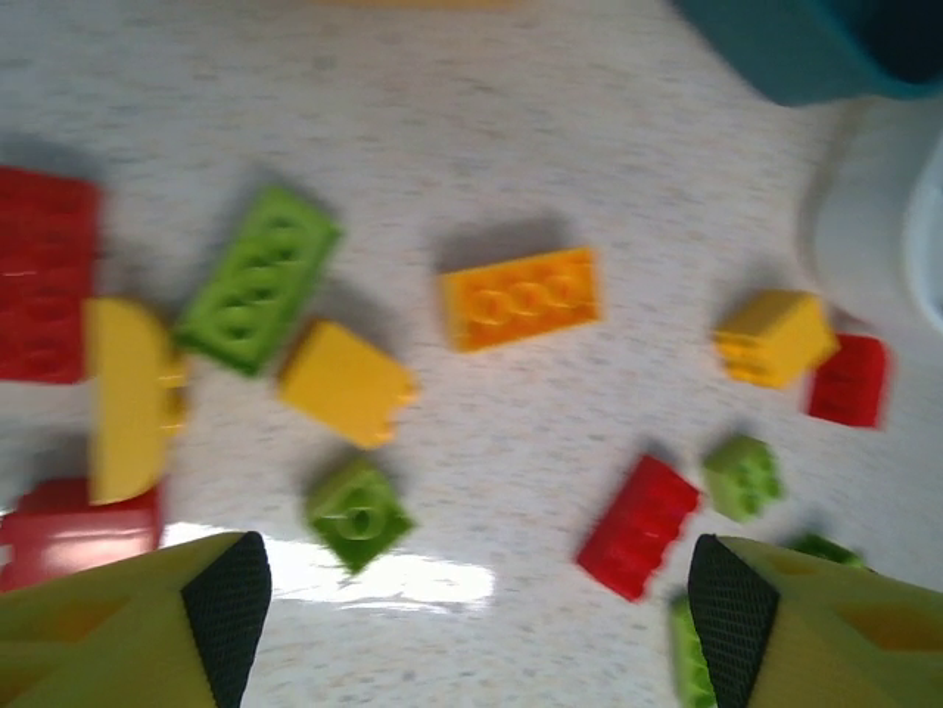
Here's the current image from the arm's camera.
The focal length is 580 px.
In image terms, is the green square brick near x=741, y=472 left of the end effector? Answer yes or no.
Answer:
No.
hmm, the small green brick near x=240, y=316... left of my hand or right?
Answer:
Left!
Is the small green brick near x=240, y=316 still farther away than 79 millimeters along the line the tool tip is pointing? Answer yes or no.
Answer:
Yes.
Along the approach direction, how far must the gripper still advance to reach the green square brick near x=741, y=472?
Answer:
Close to 161 millimeters.
